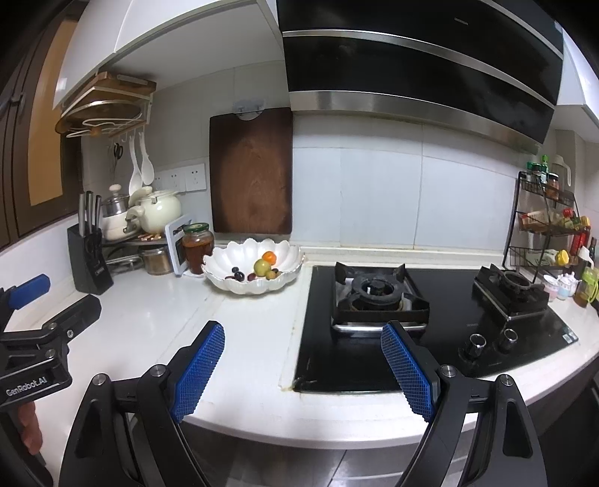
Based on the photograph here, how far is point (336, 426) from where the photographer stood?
0.250 meters

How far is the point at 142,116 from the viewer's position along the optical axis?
0.518m

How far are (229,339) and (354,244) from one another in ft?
1.610

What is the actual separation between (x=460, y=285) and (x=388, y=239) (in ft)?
0.910

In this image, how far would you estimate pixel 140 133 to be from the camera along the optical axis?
1.772ft

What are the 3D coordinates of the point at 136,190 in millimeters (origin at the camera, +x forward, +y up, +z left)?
(564, 209, 519)

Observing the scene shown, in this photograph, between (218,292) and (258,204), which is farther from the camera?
(258,204)

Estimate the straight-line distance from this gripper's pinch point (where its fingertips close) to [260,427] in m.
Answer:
0.235

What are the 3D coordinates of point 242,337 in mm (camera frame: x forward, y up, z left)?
(423, -155, 118)

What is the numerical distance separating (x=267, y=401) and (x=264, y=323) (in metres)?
0.191

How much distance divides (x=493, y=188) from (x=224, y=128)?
36.79 inches

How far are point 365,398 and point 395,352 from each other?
263mm

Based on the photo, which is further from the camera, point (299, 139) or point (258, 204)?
point (258, 204)

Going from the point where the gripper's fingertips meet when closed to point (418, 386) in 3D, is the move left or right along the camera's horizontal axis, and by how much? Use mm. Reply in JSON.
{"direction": "right", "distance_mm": 42}

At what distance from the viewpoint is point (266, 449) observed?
0.863 ft

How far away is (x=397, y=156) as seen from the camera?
609 mm

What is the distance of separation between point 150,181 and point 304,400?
0.762 meters

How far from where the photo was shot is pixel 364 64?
1.291 feet

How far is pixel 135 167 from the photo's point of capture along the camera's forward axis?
0.597 meters

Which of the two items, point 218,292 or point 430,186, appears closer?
point 218,292

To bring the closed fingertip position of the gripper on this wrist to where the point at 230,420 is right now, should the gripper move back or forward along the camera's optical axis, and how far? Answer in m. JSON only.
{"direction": "forward", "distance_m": 0.125}

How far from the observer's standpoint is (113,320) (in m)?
0.427

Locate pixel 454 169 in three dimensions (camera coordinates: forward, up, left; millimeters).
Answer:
(592, 286, -494)

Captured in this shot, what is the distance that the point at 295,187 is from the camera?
68.5 cm

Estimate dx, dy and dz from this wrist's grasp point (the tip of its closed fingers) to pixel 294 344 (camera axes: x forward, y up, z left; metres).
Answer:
(0.279, -0.123, 0.016)
